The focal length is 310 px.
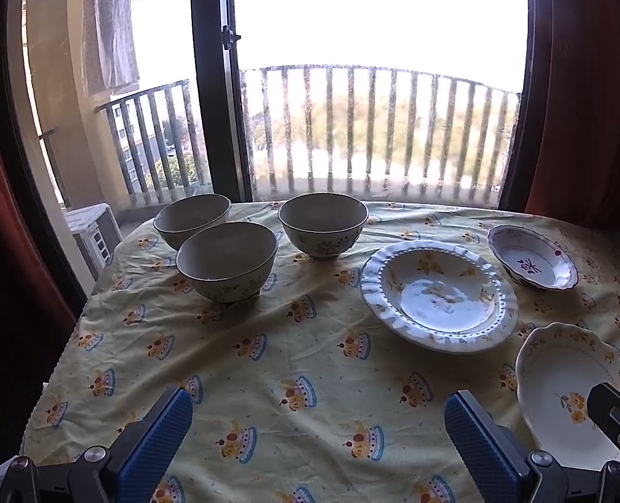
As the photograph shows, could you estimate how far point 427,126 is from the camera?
70.7 centimetres

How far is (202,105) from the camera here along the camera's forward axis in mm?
629

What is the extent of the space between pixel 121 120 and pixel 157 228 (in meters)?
2.25

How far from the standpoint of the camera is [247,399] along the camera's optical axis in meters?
0.28

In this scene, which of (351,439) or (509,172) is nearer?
(351,439)

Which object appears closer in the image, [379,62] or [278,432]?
[278,432]

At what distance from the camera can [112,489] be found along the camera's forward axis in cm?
4.9

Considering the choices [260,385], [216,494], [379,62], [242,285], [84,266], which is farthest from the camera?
[84,266]

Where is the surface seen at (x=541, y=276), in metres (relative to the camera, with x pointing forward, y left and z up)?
(0.410, -0.379, -0.025)

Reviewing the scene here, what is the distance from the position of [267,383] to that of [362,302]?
0.525 feet

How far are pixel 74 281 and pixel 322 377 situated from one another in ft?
4.00

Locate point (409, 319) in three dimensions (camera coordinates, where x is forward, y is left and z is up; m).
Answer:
(0.334, -0.113, -0.075)

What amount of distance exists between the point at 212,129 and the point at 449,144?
22.95 inches

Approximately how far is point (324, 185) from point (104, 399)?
27.54 inches

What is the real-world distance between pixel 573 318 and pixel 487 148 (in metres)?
0.54

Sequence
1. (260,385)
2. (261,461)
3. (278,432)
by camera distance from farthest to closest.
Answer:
1. (260,385)
2. (278,432)
3. (261,461)

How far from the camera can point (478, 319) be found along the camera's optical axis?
329mm

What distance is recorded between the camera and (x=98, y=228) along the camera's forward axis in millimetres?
1340

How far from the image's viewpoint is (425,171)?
0.77m

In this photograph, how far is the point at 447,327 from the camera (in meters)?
0.33

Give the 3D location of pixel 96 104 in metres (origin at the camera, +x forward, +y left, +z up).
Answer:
(1.834, 1.649, 1.235)

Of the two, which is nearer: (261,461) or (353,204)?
(261,461)

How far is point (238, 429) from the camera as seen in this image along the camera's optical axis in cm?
24.8
